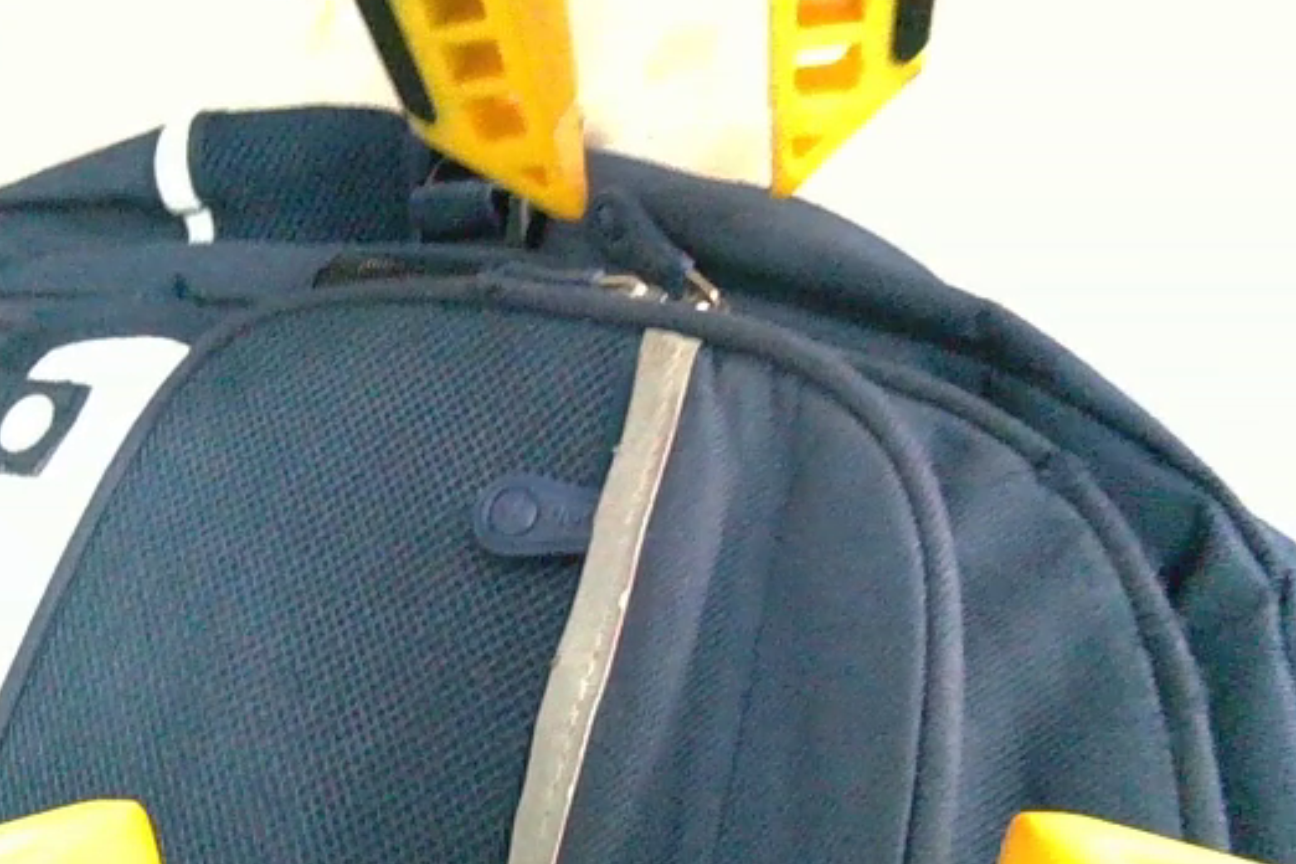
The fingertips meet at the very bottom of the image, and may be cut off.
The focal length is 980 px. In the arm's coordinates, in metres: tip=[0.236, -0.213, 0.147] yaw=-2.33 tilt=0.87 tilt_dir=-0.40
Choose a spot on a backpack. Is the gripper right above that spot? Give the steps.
Backpack: at (579, 626)
Spot straight below the gripper: (682, 860)
Error right in the image ≈ -0.013 m
Error up in the image ≈ 0.031 m
Image right, in the arm's axes = (cos(yaw), sin(yaw)) = (cos(-2.33), sin(-2.33)) = (-0.688, -0.725)
Image up, in the arm's axes = (-sin(yaw), cos(yaw)) = (0.725, -0.688)
Move = error right × image right + error up × image up = -0.013 × (-0.688, -0.725) + 0.031 × (0.725, -0.688) = (0.031, -0.012) m
New position = tip + move = (0.236, -0.213) + (0.031, -0.012) = (0.267, -0.225) m
Distance to move = √(0.031² + (-0.012)²) = 0.033 m
Lined up (within 0.02 m)? 0.033 ≥ 0.02, so no
